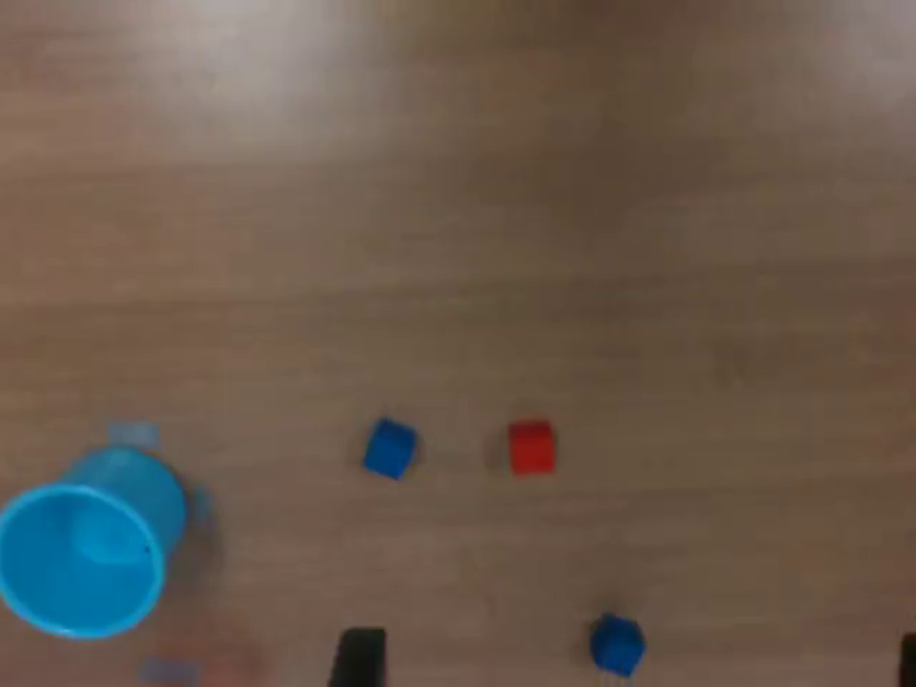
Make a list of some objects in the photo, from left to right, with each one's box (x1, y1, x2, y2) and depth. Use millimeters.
1. blue cup: [0, 447, 186, 640], 566 mm
2. blue cube: [364, 418, 416, 479], 528 mm
3. red cube: [510, 421, 555, 475], 529 mm
4. blue cube: [590, 614, 645, 678], 566 mm

